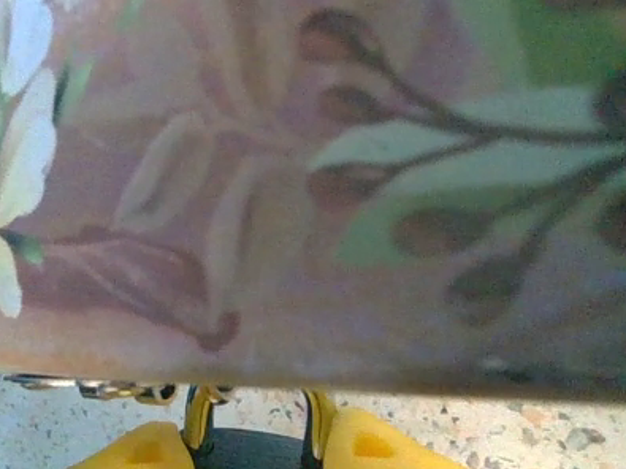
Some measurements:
Operator: i need the depth for the spot at pixel (576, 434)
Use centimetres. Round it.
Robot: about 11cm
Operator: What's the z-distance of the spot at pixel (449, 419) from the camera (centimetres)? Round it.
Robot: about 12cm
Operator: If I'm looking through this camera, how far away is the spot at pixel (99, 436) (centimetres)? Round it.
Robot: about 19cm
